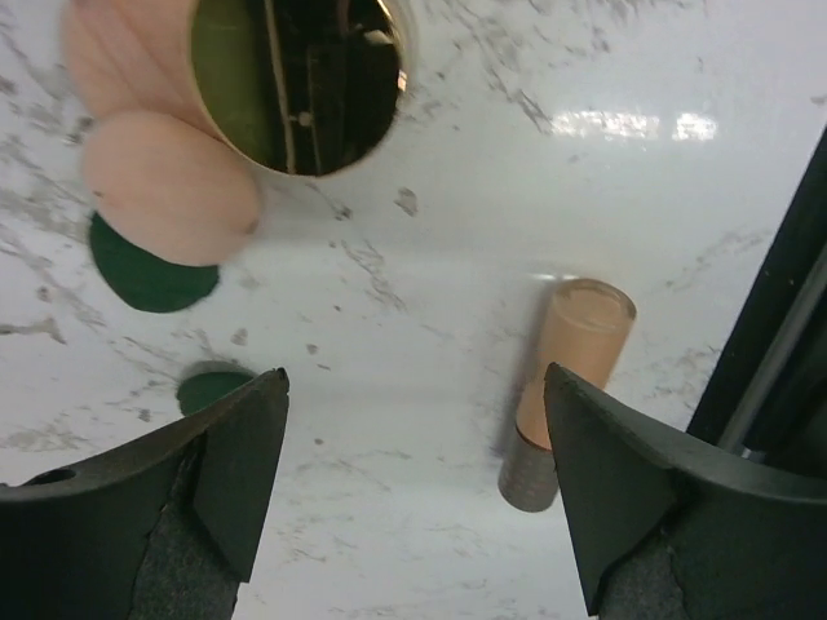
> Which side of the tan tube at (576, 355) is the gold-rimmed round jar at (297, 78) on, left or right?
left
> If the gripper moved sideways into the tan tube at (576, 355), which side of the gripper, left or right, would lead into the contact, as the camera sees it?
right
> If the two objects were actually the same size, which would look smaller in the image, the gold-rimmed round jar at (297, 78) or the tan tube at (576, 355)?
the tan tube
